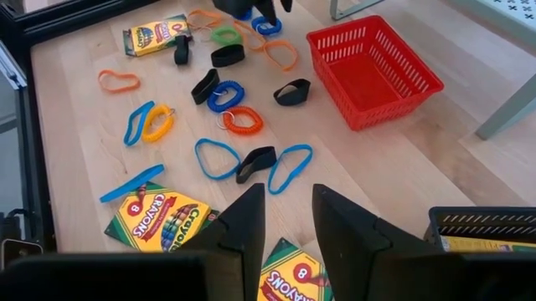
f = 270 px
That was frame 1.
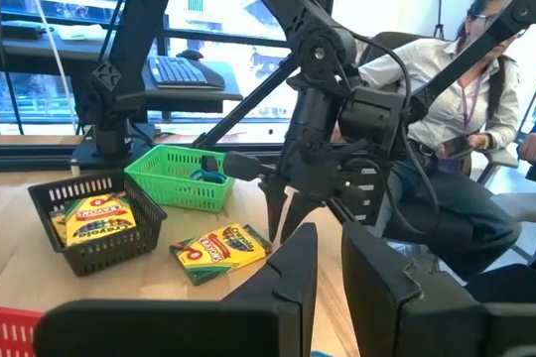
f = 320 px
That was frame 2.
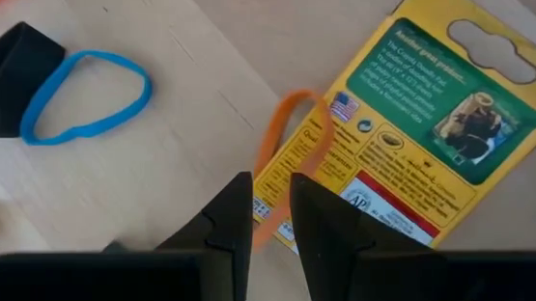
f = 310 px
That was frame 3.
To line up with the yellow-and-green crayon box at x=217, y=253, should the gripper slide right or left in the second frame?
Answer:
Left.
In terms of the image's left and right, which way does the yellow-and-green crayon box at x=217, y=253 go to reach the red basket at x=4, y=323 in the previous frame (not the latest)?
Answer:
Left.
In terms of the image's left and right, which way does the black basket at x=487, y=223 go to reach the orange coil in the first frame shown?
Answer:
Left.
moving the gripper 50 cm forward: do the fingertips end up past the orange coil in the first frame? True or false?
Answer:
True.
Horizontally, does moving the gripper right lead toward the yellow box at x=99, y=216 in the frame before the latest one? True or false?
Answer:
False.
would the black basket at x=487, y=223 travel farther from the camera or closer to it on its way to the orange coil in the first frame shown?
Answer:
Farther.
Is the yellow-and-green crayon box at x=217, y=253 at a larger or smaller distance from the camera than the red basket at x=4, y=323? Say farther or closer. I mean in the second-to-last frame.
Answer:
Farther.
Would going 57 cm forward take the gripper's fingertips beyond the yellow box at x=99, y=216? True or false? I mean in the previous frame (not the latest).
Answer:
True.
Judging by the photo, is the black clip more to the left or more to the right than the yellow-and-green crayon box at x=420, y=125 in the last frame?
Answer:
Left.
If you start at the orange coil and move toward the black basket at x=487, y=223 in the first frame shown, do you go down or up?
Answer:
Down.
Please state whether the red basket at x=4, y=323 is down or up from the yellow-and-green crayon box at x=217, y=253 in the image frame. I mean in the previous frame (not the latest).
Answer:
Down.
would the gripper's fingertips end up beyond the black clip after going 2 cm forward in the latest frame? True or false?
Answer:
False.
